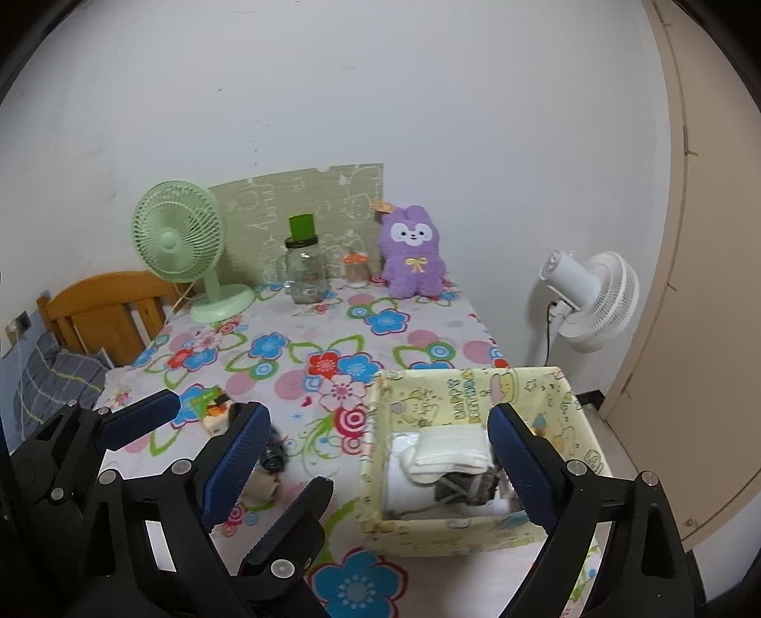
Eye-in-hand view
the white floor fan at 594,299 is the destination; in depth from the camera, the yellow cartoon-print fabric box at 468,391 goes farther
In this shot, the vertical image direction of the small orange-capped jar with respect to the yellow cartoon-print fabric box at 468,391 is up.
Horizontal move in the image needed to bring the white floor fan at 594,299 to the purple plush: left.
